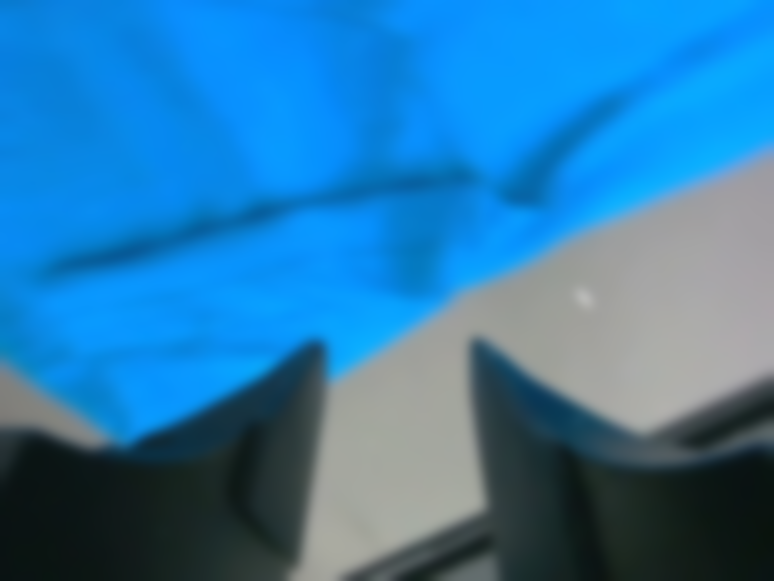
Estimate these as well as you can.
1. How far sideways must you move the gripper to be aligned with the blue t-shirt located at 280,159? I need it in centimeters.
4.5 cm left
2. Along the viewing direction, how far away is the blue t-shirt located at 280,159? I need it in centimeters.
18.2 cm
